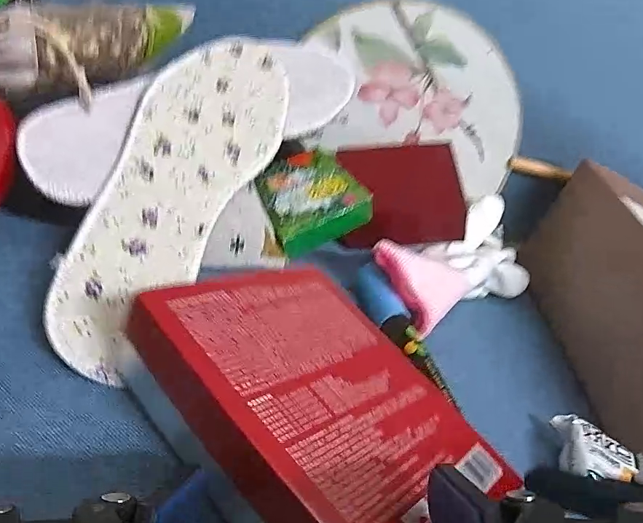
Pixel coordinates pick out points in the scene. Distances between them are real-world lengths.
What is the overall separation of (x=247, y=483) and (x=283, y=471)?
14mm

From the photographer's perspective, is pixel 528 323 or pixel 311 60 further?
pixel 528 323

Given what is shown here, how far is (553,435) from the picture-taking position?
0.987ft

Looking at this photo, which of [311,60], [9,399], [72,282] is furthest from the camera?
[311,60]

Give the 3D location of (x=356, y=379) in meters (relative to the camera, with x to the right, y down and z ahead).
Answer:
(0.013, 0.045, 0.206)

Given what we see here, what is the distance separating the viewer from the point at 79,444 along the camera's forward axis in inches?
6.62

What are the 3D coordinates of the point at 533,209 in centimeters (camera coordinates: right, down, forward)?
(18.5, -5.0, 45.6)

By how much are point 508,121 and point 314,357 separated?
0.970 ft

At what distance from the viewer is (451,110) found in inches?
15.57

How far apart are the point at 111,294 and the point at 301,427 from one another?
9.8 cm

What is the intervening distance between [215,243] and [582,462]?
0.23 metres

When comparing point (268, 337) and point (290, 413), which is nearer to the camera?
point (290, 413)

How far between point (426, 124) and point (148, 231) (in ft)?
0.78

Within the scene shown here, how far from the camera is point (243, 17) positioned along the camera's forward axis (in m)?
0.33

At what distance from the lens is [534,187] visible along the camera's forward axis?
1.461ft

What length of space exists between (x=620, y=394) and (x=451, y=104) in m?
0.24

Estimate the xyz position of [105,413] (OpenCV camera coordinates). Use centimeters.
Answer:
(-7.9, 5.3, 18.3)

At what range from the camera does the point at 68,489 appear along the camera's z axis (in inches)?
6.00

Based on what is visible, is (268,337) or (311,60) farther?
(311,60)

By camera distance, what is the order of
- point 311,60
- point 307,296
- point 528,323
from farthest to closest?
1. point 528,323
2. point 311,60
3. point 307,296

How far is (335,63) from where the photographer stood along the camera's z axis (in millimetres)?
355

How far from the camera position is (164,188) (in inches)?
9.91

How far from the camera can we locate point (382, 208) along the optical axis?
1.122 ft
